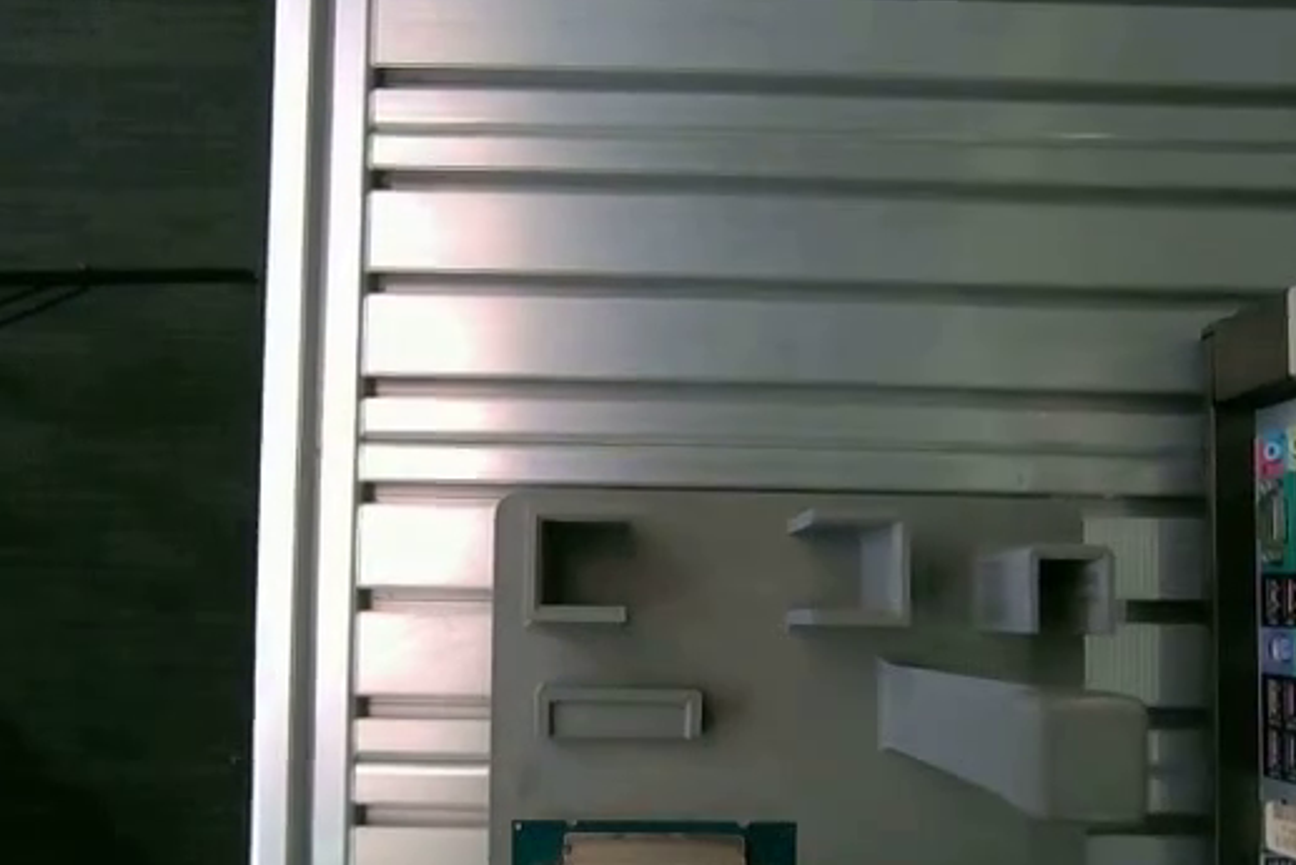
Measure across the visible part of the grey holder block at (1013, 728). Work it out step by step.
True span ~ 2.8 cm
Opposite edges: (1003, 797), (1020, 686)
Span in the image = sqrt((1020 - 1003)**2 + (797 - 686)**2) = 112 px
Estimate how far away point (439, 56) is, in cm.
37.9
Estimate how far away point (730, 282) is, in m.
0.377
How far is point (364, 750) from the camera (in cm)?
36.9
